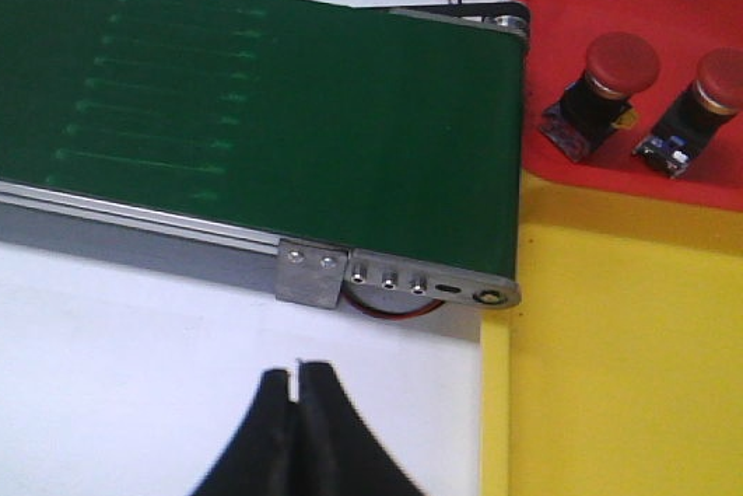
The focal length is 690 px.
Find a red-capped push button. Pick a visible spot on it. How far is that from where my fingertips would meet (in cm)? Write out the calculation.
Where the fingertips would meet: pixel (308, 421), depth: about 11.7 cm
Red-capped push button: pixel (623, 62), depth: about 36.4 cm
Forward = object depth - fingertip depth = 36.4 - 11.7 = 24.7 cm
Right of the fingertips: about 17.1 cm
Down from the fingertips: about -12.0 cm
Straight-line distance = sqrt(forward^2 + right^2 + down^2) = sqrt(24.7^2 + 17.1^2 + (-12.0)^2) = 32.3 cm
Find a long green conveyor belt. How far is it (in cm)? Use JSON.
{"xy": [221, 114], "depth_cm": 34.8}
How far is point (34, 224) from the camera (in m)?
0.392
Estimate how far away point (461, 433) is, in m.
0.350
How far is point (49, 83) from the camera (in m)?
0.350
